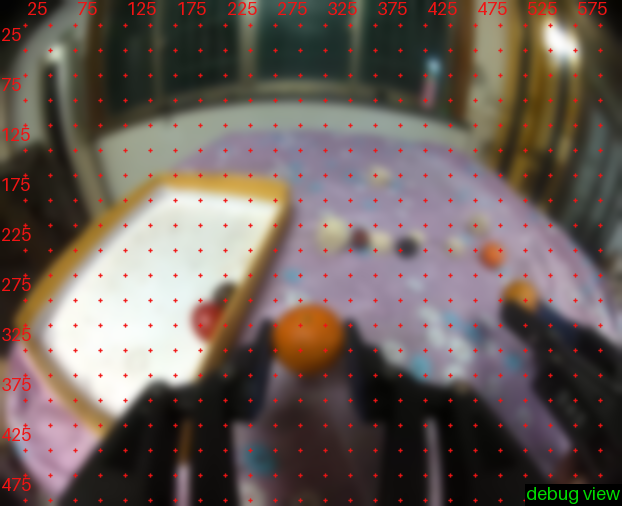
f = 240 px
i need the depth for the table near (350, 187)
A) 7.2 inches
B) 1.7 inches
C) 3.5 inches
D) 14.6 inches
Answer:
D)
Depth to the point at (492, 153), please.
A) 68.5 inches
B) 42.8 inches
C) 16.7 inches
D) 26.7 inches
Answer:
B)
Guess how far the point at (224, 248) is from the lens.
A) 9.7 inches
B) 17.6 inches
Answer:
A)
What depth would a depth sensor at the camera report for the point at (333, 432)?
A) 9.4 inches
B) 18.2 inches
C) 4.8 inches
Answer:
C)
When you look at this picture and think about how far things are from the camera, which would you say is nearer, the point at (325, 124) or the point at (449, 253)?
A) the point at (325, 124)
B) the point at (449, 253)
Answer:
B)
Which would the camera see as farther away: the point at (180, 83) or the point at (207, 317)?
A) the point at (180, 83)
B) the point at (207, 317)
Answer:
A)
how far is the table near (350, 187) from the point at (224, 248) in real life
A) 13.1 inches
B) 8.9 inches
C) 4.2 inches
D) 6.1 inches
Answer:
B)
